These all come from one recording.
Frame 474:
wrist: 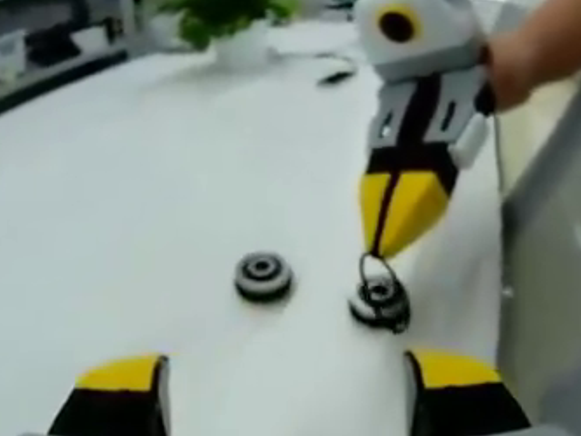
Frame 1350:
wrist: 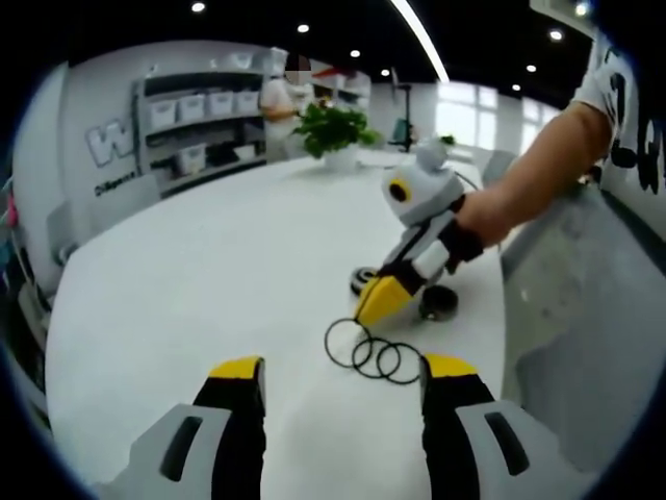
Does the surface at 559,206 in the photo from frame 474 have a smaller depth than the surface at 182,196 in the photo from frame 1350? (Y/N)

Y

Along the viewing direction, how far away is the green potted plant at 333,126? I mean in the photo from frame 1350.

29.7 inches

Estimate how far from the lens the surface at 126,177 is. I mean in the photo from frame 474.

17.3 inches

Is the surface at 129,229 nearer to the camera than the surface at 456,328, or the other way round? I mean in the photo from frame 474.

the surface at 456,328

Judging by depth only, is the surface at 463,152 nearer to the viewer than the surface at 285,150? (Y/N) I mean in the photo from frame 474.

Y

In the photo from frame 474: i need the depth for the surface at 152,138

21.4 inches

